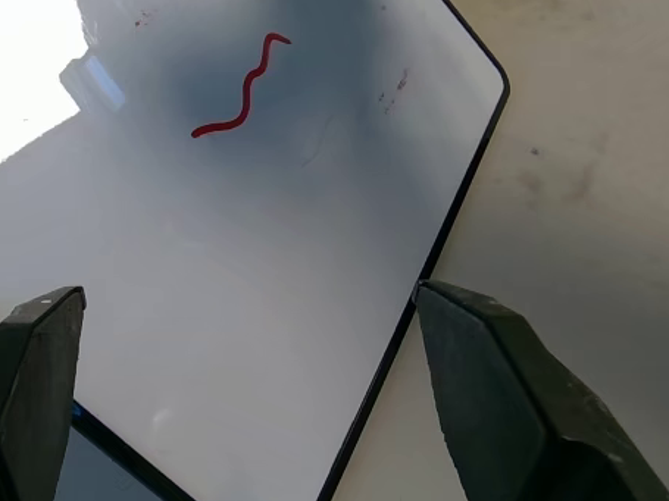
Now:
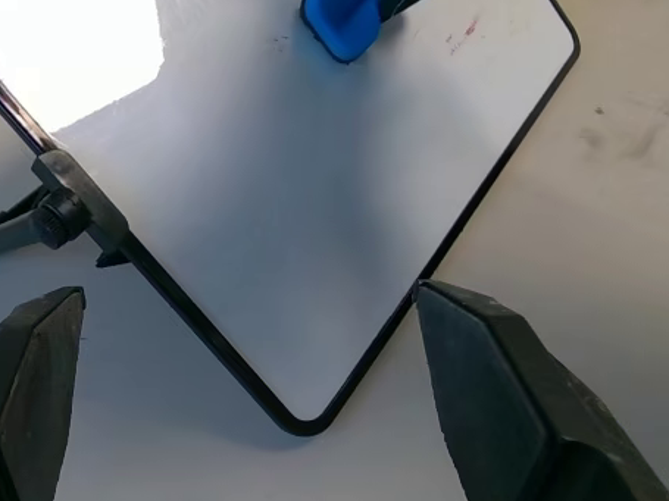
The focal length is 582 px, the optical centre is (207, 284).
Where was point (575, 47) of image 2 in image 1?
[505, 87]
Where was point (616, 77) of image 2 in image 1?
[547, 113]
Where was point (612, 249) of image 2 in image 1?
[568, 296]
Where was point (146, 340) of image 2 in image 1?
[95, 462]
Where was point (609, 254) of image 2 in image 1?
[566, 302]
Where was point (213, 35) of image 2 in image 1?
[133, 137]
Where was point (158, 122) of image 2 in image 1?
[77, 249]
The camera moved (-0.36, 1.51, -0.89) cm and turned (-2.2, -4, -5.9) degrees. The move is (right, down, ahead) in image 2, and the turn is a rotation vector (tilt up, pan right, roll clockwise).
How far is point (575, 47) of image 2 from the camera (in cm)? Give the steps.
Match in image 1: (505, 87)
Lens distortion: small
Corrected for the turn = (505, 87) rotated by (2.2, 4, 5.9) degrees = (584, 89)
Shift in y = 89 - 47 = 42 px
Pixels from centre = 89 - 284 = -195 px
Depth = (focal length * move down - pixels from centre * move ahead) / shift = (582 * 1.51 - (-195) * (-0.89)) / 42 = (878.82 - 173.55) / 42 = 705.27 / 42 = 16.8 cm
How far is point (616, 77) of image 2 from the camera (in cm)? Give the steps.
Match in image 1: (547, 113)
Lens distortion: too large to triangulate
Estimated depth ≈ 16.2 cm
